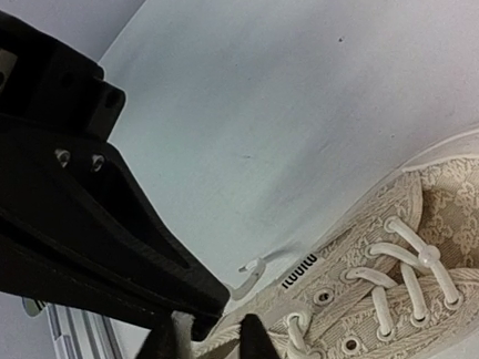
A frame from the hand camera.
1. Where is the shoe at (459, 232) left-right relative to the gripper fingers, and how far? Answer in a sentence.
To line the gripper up with the shoe, it needs to move 11.6 cm to the right.
2. I need the approach-axis distance from the fingertips to the shoe. Answer in a sentence.
Along the gripper's pointing direction, the shoe lies ahead of the fingertips by 5.3 cm.
